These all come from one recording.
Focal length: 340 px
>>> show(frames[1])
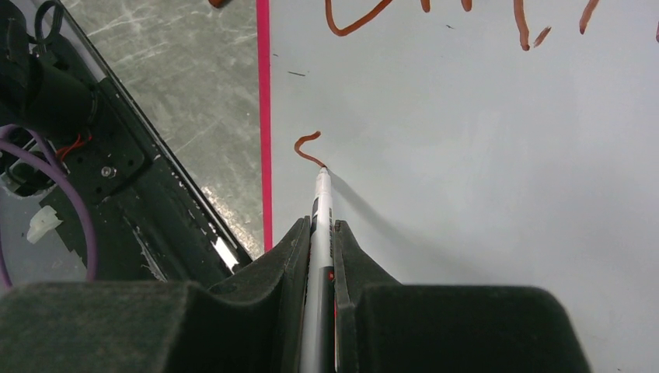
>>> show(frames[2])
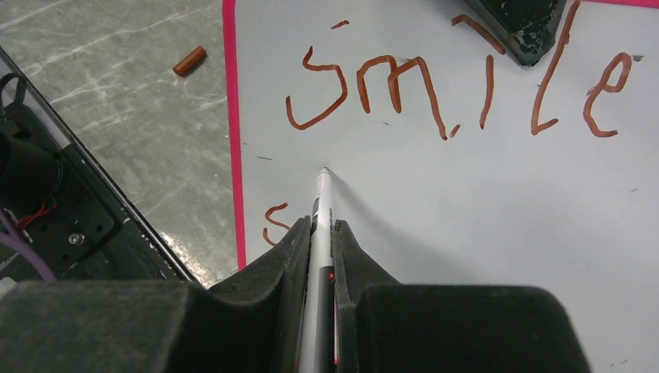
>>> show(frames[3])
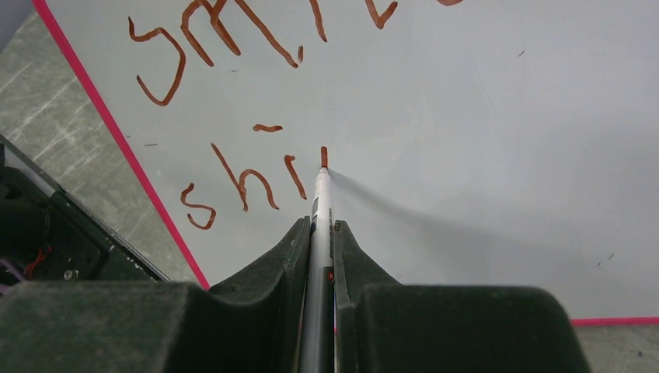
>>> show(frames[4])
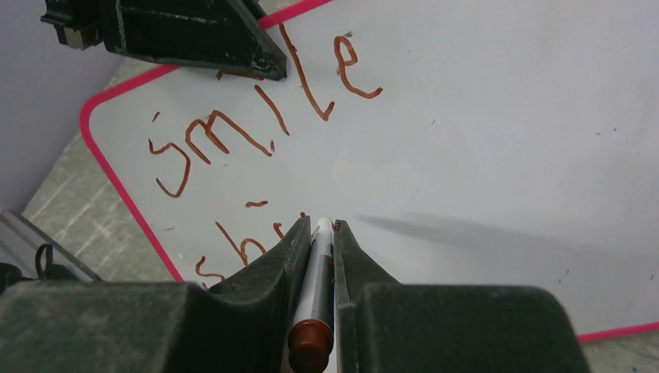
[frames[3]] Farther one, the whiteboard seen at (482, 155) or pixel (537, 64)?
whiteboard seen at (482, 155)
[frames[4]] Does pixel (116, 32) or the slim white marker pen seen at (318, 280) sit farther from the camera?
pixel (116, 32)
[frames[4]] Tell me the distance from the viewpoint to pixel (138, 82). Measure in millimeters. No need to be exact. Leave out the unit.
208
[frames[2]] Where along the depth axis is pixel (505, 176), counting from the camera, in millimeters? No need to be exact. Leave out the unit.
182
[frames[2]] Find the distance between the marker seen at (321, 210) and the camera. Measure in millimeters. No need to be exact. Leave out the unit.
148
